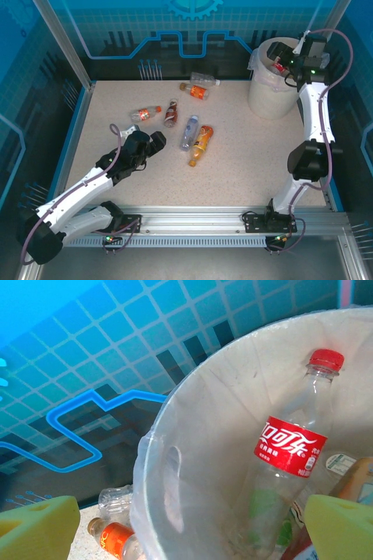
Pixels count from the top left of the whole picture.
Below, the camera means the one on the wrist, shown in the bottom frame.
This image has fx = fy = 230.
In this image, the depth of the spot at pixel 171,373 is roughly 13.5 inches.
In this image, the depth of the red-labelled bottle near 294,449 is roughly 8.5 inches.
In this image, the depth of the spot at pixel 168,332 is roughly 11.5 inches.
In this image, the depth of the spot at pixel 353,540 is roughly 2.7 inches.
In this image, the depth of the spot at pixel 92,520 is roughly 21.1 inches.
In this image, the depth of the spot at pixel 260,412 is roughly 12.3 inches.
